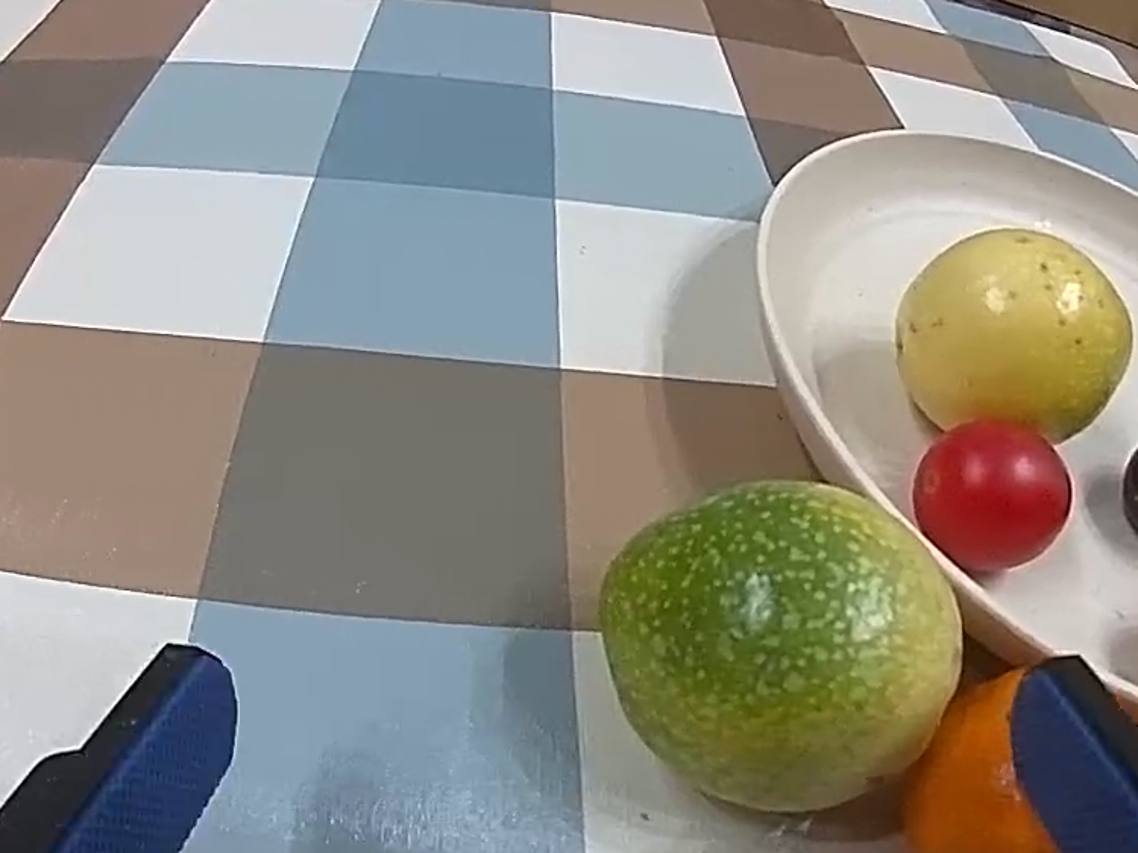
Input: How wide is the speckled green fruit at (777, 623), so I know how far to open the claw in mm?
Output: 48 millimeters
Input: Please determine how far apart the speckled green fruit at (777, 623) and the white plate at (870, 211) are. In mm, please.
Output: 165 millimeters
Input: checking depth order, the white plate or the speckled green fruit at (777, 623) nearer the camera?
Output: The speckled green fruit
